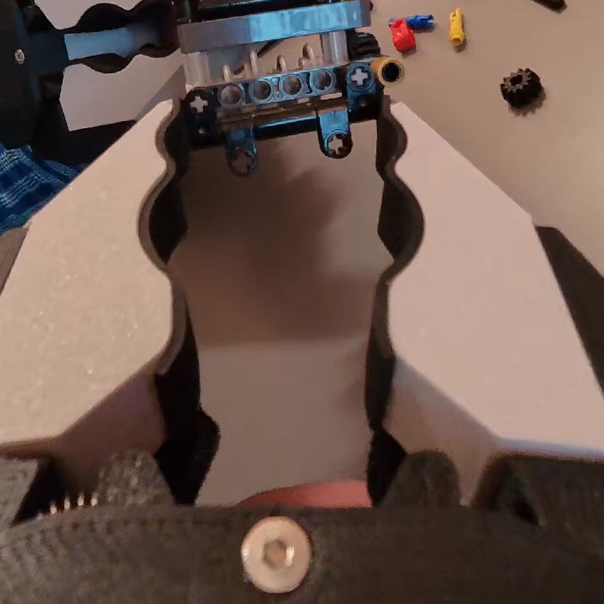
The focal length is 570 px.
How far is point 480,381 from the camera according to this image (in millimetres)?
74

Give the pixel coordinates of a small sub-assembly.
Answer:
(285, 66)

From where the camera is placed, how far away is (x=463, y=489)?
7.5 cm

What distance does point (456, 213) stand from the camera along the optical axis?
0.313ft

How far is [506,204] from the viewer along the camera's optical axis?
0.097 meters

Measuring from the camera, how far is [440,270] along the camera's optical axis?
0.086 meters

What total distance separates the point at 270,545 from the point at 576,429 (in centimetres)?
3.6

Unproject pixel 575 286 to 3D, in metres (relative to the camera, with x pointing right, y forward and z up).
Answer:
(0.039, 0.085, 0.004)

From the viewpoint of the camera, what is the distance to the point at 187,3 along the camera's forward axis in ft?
0.469

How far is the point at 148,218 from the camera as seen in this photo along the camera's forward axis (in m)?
0.093

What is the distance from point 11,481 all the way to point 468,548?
44 millimetres

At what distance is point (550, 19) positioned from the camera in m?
0.197

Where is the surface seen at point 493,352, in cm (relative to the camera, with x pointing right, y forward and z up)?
(2.4, 7.7, -0.5)
